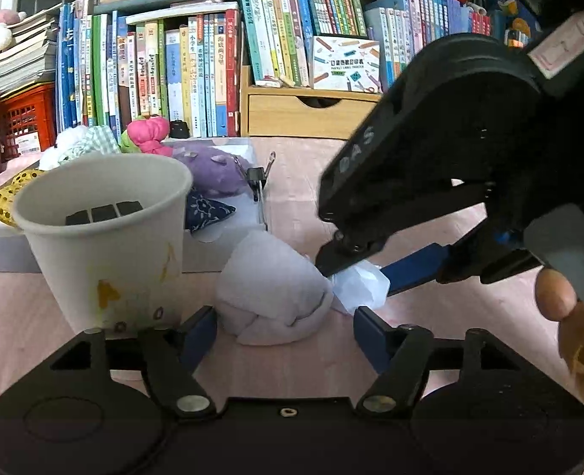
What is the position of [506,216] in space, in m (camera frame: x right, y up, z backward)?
(0.075, 0.007, -0.093)

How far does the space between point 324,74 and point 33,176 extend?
448 mm

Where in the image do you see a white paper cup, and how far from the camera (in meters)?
(107, 239), 0.081 meters

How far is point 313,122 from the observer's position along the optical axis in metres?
0.50

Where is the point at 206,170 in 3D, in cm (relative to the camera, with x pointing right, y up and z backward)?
(-7.1, 5.6, -25.4)

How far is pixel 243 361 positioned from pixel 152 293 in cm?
6.1

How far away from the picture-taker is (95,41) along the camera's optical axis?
402 mm

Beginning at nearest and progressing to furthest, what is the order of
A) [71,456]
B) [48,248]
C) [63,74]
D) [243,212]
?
1. [71,456]
2. [48,248]
3. [243,212]
4. [63,74]

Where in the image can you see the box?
[222, 250]

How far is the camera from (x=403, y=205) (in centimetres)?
10.8

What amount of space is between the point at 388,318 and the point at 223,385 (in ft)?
0.32

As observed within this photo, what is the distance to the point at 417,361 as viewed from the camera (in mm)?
76

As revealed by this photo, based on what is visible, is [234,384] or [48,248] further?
[234,384]

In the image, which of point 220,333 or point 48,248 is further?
point 220,333

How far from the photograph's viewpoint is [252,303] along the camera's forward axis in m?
0.14

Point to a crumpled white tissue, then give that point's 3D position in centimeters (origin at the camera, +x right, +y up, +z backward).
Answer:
(360, 286), at (3.6, -2.6, -16.4)

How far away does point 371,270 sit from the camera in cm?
16.6

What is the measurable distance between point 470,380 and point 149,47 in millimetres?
600

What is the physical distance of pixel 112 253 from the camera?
0.279 feet

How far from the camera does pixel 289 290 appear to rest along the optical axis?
14.1 cm
